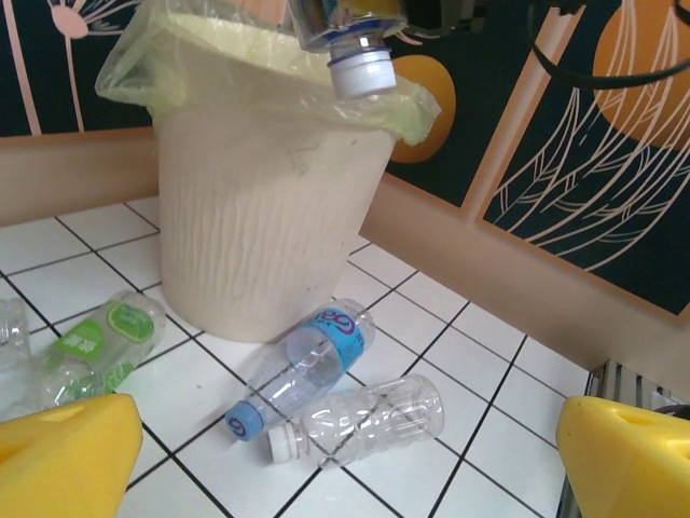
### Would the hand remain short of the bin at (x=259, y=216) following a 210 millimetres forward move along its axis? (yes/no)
yes

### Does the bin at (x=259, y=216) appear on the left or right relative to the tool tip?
left

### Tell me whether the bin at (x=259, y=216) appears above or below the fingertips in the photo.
above

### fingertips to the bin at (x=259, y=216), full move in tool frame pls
left by 80 millimetres, then down by 65 millimetres, then forward by 300 millimetres

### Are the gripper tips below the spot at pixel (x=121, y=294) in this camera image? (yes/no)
yes

